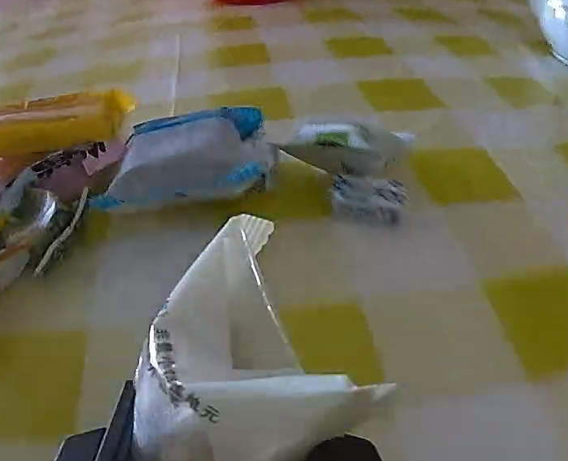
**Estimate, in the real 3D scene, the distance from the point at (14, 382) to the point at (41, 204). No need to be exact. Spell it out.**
Ninety-five millimetres.

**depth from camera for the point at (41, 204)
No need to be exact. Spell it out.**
Two hundred twenty-eight millimetres.

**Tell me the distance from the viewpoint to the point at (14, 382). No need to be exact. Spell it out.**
One hundred seventy millimetres.

